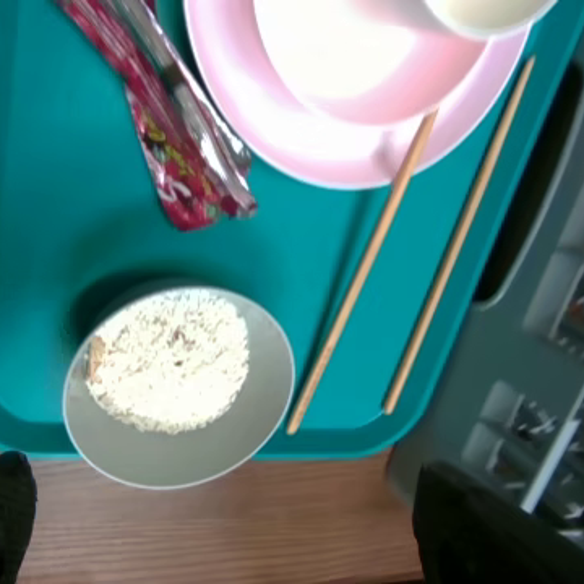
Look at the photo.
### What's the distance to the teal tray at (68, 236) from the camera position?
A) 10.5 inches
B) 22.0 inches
A

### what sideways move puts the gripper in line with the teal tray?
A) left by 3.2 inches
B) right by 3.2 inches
A

